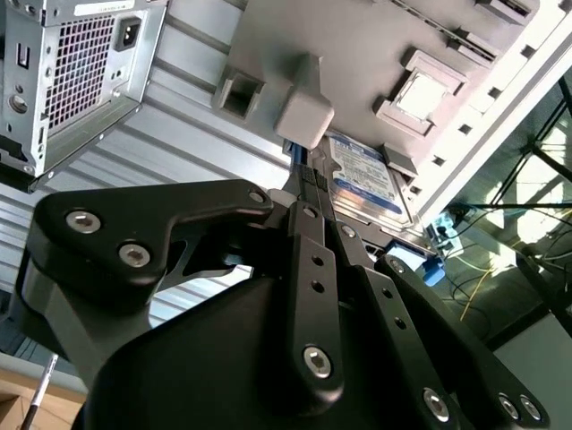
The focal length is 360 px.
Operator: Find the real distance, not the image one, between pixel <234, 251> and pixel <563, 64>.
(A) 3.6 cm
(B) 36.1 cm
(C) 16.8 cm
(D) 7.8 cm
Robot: (B) 36.1 cm
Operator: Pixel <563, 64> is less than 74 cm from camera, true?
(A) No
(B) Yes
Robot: (B) Yes
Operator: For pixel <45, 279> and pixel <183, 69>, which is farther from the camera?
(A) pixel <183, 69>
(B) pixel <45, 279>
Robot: (A) pixel <183, 69>
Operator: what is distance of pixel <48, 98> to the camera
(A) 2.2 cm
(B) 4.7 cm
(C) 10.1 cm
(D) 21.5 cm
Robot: (D) 21.5 cm
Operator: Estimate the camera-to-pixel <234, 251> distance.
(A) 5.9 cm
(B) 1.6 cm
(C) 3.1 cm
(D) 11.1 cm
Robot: (D) 11.1 cm
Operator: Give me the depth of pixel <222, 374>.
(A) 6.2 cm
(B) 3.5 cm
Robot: (A) 6.2 cm
